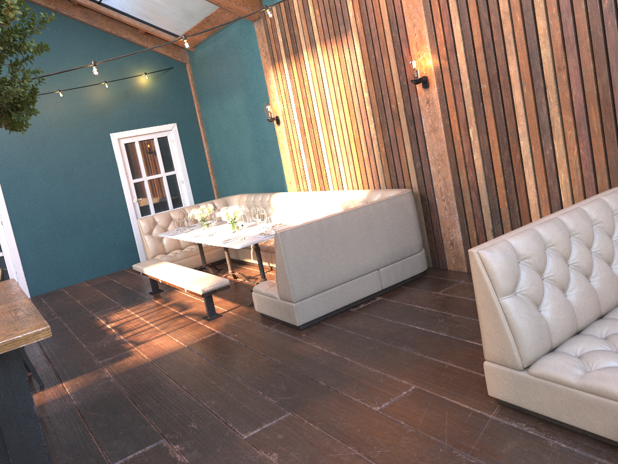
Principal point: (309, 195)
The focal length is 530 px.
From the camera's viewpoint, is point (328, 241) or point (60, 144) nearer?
point (328, 241)

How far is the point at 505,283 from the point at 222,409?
193 cm

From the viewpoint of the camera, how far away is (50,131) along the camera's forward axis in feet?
26.9

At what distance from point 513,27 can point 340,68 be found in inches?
85.8

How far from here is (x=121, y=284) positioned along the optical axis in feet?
25.1

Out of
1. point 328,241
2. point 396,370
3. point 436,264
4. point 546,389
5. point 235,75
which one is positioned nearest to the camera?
point 546,389

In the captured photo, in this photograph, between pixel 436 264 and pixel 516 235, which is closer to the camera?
pixel 516 235

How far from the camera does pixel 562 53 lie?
3.87 meters

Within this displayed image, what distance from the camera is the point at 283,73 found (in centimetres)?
690

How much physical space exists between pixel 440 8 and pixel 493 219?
1.91m

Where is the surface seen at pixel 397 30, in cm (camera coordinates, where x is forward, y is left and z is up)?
(513, -85, 159)

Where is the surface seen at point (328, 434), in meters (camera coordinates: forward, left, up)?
(2.87, -0.10, -1.28)

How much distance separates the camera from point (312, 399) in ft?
10.8

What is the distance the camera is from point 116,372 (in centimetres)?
436

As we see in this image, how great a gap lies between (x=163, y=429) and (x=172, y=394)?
1.53 feet

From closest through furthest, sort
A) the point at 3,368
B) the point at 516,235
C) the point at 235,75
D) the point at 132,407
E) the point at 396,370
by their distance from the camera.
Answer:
the point at 3,368 → the point at 516,235 → the point at 396,370 → the point at 132,407 → the point at 235,75

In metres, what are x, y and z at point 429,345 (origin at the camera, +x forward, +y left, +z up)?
(3.70, -0.83, -1.04)

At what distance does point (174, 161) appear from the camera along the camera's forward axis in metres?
9.29

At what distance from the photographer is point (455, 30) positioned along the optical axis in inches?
180

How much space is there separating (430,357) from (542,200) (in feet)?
5.43

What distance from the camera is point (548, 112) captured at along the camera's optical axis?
4.08 meters

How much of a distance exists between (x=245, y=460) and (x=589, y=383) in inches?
67.7
